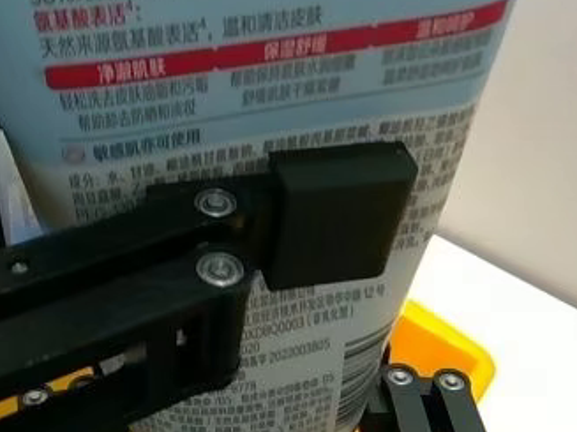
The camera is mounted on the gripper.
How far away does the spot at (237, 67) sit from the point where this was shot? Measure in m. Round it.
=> 0.08 metres
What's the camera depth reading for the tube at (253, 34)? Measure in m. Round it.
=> 0.08 metres
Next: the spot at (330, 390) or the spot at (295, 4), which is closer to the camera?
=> The spot at (295, 4)
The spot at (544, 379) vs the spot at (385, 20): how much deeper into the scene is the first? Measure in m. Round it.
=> 0.38 metres
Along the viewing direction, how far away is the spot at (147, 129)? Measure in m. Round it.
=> 0.08 metres
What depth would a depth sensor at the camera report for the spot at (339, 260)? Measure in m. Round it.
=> 0.10 metres
